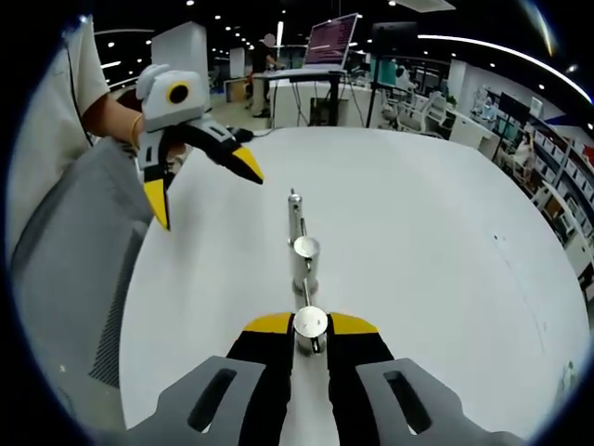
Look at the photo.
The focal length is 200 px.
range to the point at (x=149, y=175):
6 in
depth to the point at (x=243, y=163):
8 in
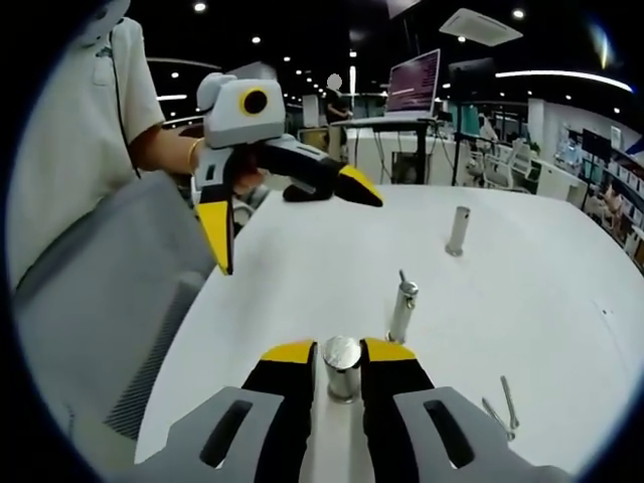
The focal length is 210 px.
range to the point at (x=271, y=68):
137 in
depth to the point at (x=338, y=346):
4 in
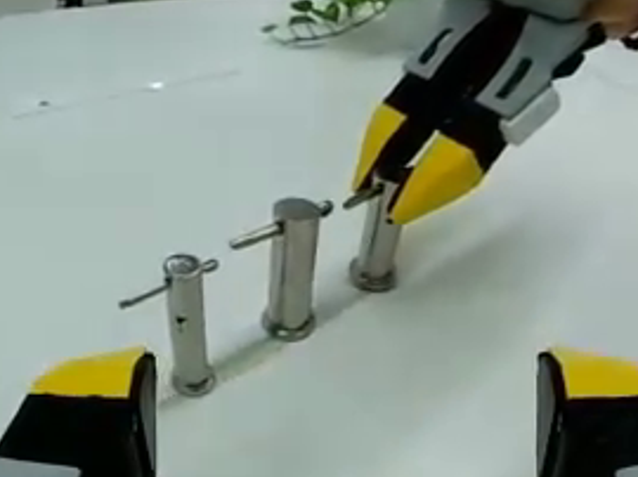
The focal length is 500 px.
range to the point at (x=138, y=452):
3 in
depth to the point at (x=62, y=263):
10 in
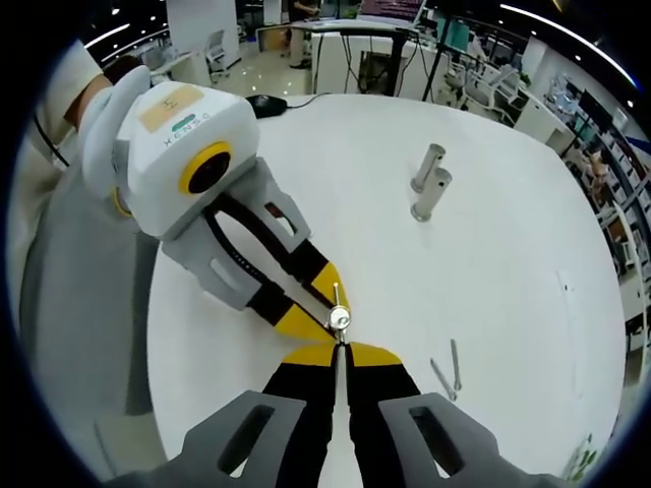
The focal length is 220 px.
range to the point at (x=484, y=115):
85 in
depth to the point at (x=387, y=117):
13 in
